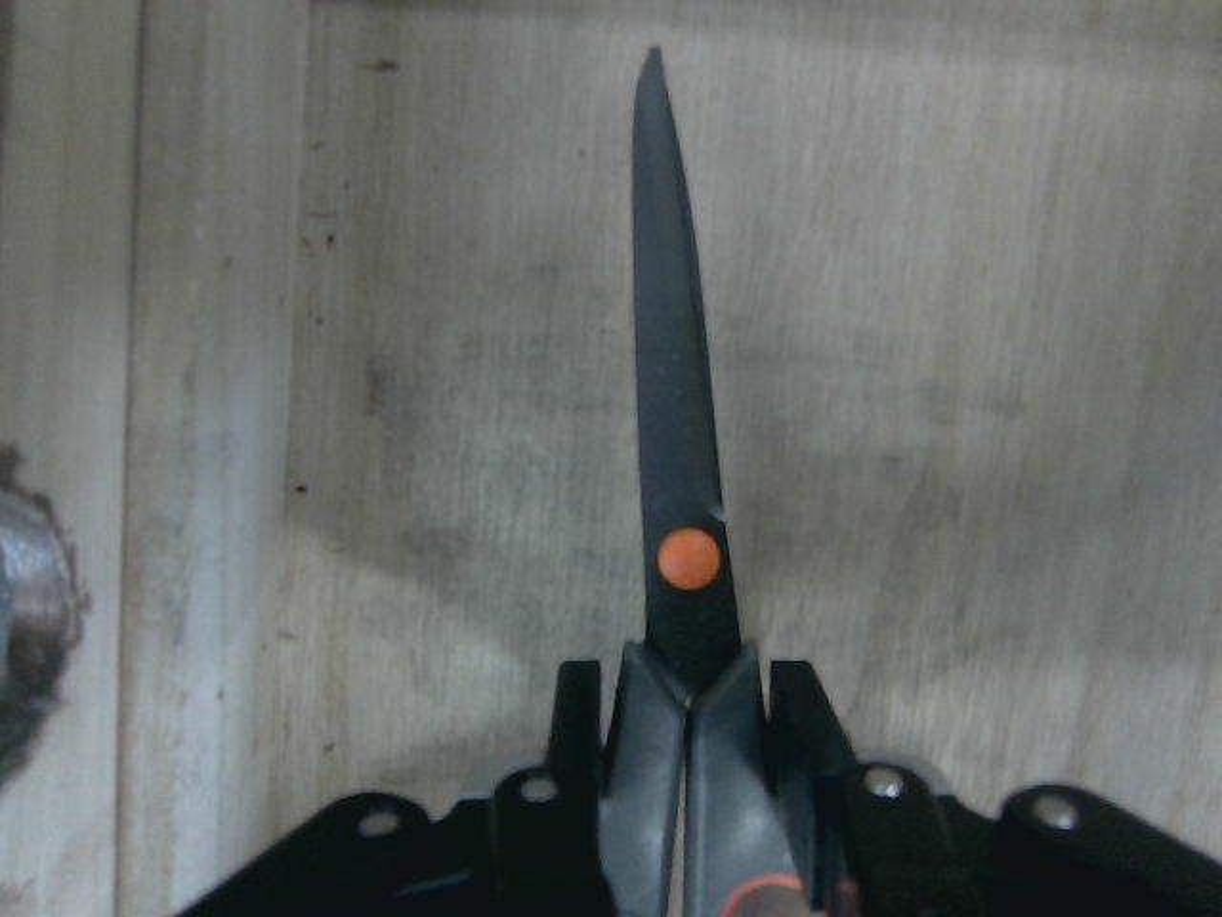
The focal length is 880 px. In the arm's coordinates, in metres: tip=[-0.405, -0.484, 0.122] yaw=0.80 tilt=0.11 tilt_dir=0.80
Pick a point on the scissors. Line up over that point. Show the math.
Scissors: pixel (673, 383)
Spot straight below the gripper: (684, 777)
Offset right in the picture: about -0.002 m
Offset up in the picture: about 0.071 m
Picture right, in the arm's axes = (cos(yaw), sin(yaw)) = (cos(0.80), sin(0.80)) = (0.697, 0.717)
Picture up, in the arm's axes = (-sin(yaw), cos(yaw)) = (-0.717, 0.697)
Move = offset right * picture right + offset up * picture up = -0.002 * (0.697, 0.717) + 0.071 * (-0.717, 0.697) = (-0.052, 0.048) m
Goal = tip + move = (-0.405, -0.484) + (-0.052, 0.048) = (-0.457, -0.436) m
Length of the move = sqrt((-0.052)^2 + 0.048^2) = 0.071 m
Lined up before moving (within 0.02 m)? 0.071 >= 0.02, so no
